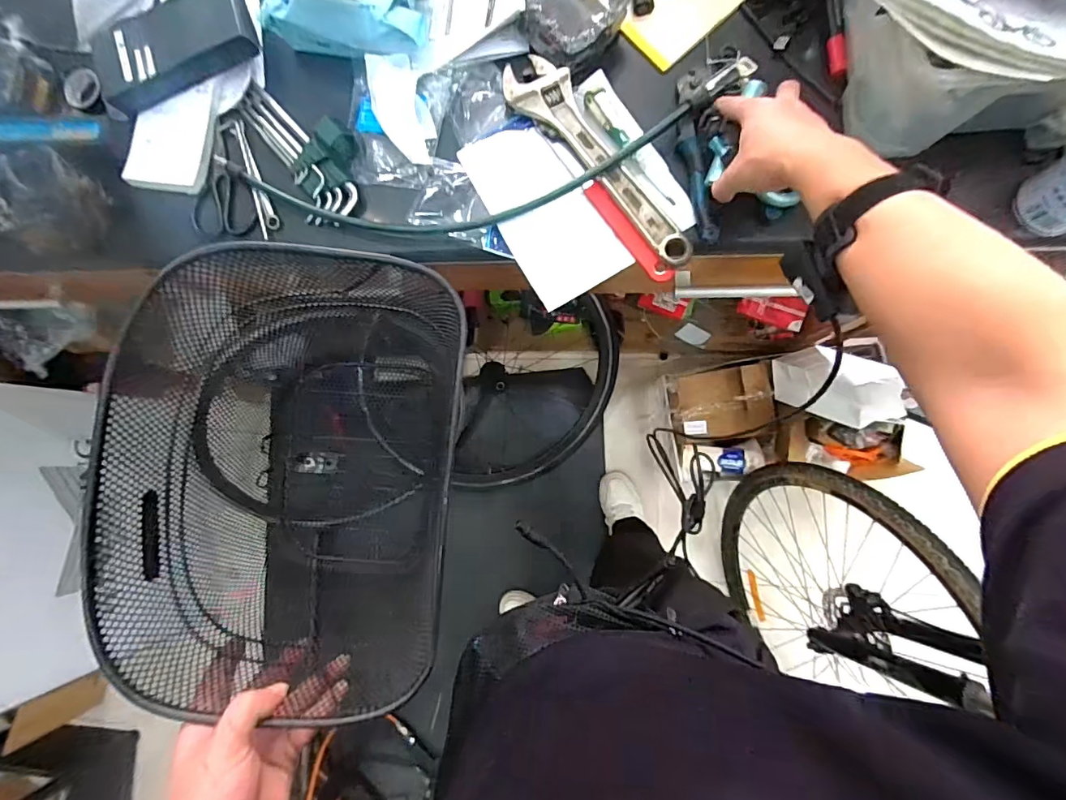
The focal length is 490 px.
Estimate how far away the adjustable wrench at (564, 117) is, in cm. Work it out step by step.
Edge pixels: (508, 63), (692, 252)
Actual size across the view ≈ 28.6 cm
Size in pixels = √((692 - 508)² + (252 - 63)²) = 264 px
Depth = focal length · actual size / size in pixels = 490 · 28.6 / 264 = 53.1 cm
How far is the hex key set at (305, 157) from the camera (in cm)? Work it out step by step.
Edge pixels: (242, 98), (360, 211)
Actual size across the view ≈ 19.7 cm
Size in pixels = √((360 - 242)² + (211 - 98)²) = 163 px
Depth = focal length · actual size / size in pixels = 490 · 19.7 / 163 = 59.2 cm
